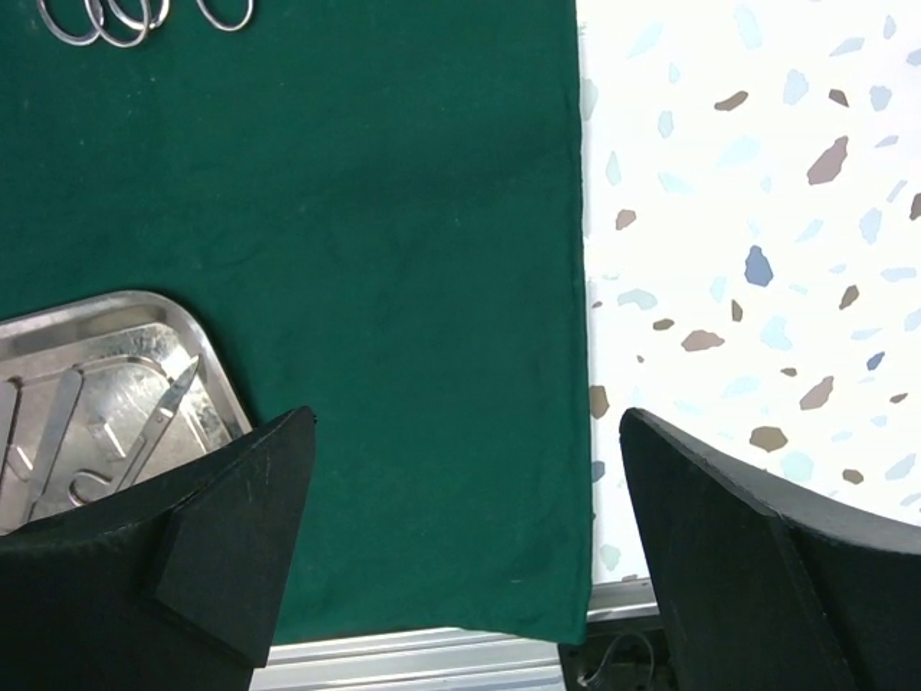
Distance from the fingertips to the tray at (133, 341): 23.3 cm.
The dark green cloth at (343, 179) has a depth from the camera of 26.1 cm.
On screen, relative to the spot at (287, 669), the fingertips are higher.
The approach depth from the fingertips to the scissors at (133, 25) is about 17.7 cm.
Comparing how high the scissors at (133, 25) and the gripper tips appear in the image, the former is higher.
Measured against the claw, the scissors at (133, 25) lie left.
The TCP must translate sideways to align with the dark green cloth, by 5.9 cm to the left.
